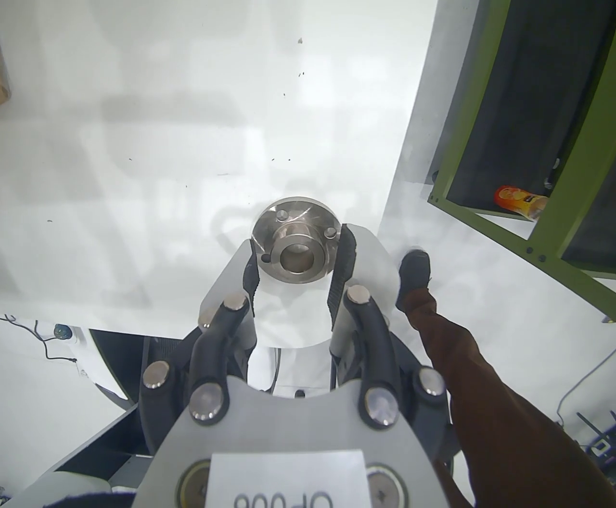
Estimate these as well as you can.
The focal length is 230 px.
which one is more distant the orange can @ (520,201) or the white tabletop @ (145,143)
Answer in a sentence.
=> The orange can is further away.
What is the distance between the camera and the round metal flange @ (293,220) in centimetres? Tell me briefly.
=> 12.9 cm from the camera.
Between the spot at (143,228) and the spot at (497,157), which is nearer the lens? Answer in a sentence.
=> I'd say the spot at (143,228).
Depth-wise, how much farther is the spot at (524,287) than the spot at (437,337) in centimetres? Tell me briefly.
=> Close to 28.8 cm.
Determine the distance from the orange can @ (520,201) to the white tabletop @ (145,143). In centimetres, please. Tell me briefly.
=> About 80.9 cm, straight-line.
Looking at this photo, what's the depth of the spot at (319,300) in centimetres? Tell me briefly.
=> Roughly 16.6 cm.
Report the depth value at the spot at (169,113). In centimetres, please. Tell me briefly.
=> 11.5 cm from the camera.
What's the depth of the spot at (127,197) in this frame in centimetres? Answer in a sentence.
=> I'd say 13.5 cm.
